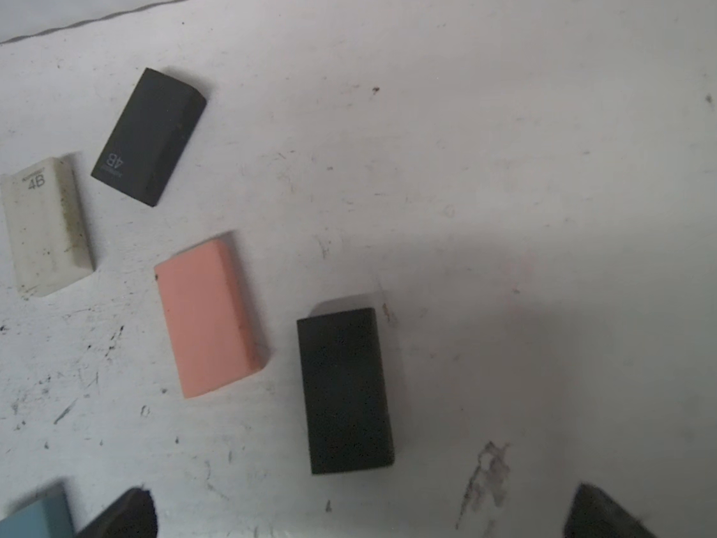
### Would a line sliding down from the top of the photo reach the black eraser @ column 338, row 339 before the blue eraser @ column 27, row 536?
yes

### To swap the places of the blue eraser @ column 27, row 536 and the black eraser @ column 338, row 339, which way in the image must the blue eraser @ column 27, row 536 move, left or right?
right

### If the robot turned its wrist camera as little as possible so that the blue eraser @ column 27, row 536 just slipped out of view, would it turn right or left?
right

